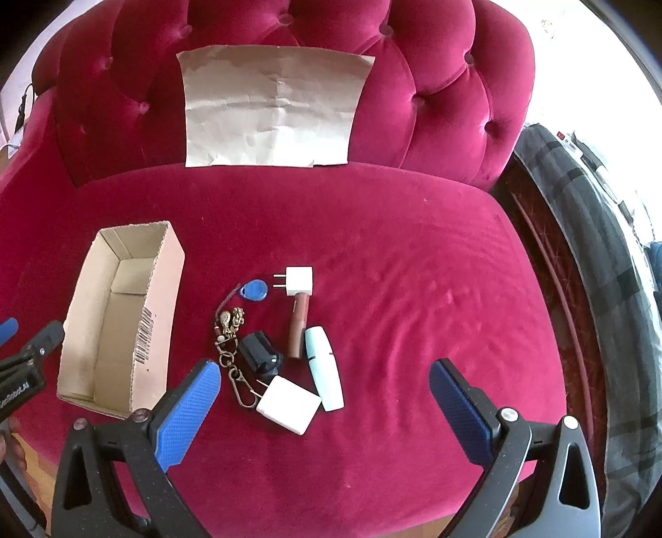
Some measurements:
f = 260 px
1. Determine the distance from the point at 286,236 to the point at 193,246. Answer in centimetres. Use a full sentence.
The vector from the point at 286,236 to the point at 193,246 has a length of 13.0 cm.
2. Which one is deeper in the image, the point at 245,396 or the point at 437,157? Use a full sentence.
Between the point at 437,157 and the point at 245,396, the object deeper in the scene is the point at 437,157.
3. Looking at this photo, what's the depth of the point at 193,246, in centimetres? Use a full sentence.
The point at 193,246 appears at a camera distance of 31.0 cm.
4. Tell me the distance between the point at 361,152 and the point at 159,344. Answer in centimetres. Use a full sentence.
The point at 159,344 lies at a distance from the point at 361,152 of about 45.4 cm.
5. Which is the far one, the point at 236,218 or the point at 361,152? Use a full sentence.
Of the point at 236,218 and the point at 361,152, the more distant from the viewpoint is the point at 361,152.
